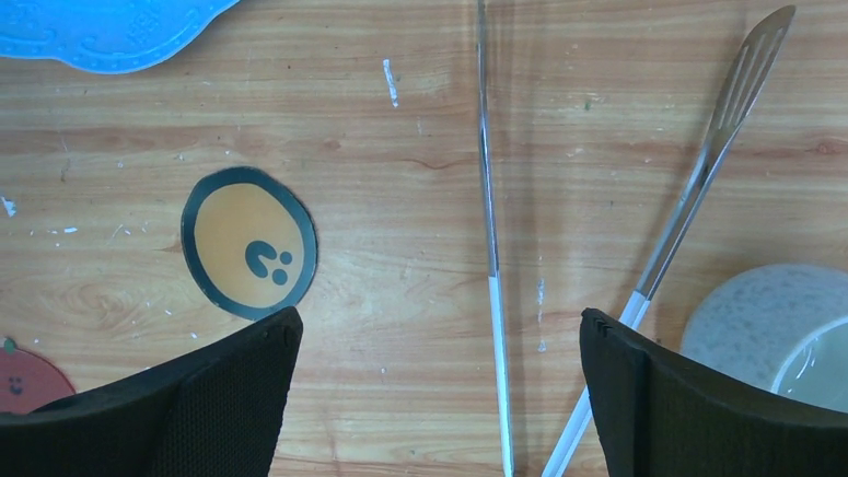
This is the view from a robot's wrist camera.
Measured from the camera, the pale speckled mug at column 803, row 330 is 17.4 centimetres away.
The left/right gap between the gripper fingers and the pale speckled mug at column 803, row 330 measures 13.4 centimetres right.
